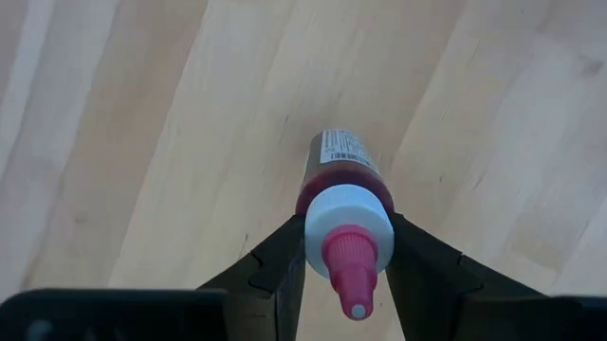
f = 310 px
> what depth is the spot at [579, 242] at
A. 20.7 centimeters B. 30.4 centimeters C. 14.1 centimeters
A
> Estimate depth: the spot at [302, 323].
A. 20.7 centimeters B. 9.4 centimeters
A
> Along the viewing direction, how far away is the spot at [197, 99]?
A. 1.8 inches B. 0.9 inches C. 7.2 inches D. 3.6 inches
C
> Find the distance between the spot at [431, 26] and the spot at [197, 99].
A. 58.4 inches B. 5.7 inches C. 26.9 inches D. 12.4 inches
B
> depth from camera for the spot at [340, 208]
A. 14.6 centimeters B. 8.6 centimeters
B
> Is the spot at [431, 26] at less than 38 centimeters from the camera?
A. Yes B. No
A
